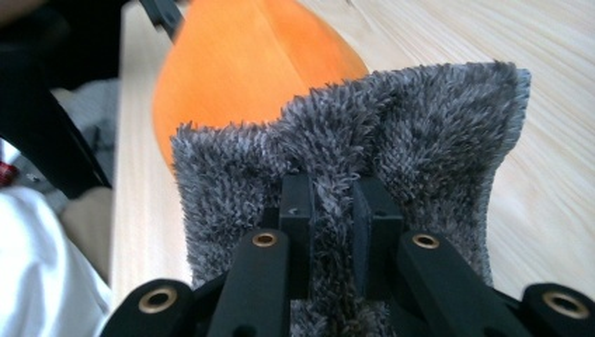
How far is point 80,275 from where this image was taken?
264mm

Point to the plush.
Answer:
(239, 69)

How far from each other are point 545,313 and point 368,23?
1.032 ft

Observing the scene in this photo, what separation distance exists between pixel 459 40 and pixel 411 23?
2.01 inches

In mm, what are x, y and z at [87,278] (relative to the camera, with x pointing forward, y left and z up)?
(269, 186, -97)

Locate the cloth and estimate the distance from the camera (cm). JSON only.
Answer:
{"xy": [365, 153], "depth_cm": 9.3}

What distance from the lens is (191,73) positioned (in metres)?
0.137

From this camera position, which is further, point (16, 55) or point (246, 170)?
point (16, 55)

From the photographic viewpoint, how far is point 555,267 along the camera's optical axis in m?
0.150

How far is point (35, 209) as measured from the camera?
30.6cm

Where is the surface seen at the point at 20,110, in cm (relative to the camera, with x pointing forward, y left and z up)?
(36.2, 33.0, 7.1)

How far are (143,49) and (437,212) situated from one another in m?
0.367

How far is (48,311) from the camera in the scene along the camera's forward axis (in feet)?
0.768

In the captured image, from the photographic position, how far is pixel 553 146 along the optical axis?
0.627 ft

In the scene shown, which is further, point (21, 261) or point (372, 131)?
point (21, 261)

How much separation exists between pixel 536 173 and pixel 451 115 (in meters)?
0.138

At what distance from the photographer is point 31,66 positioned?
0.330m

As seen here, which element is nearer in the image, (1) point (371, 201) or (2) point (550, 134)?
(1) point (371, 201)

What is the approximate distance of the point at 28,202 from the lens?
0.310 metres
